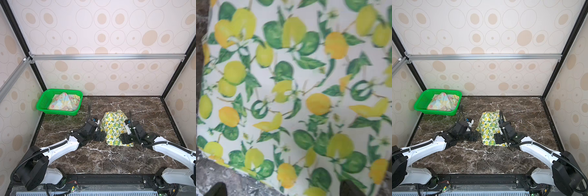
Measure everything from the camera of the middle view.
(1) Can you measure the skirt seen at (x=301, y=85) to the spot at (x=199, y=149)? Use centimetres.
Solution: 15.9 centimetres
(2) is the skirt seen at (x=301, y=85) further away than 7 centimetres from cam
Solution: yes
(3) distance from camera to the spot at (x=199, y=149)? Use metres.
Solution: 0.193 metres
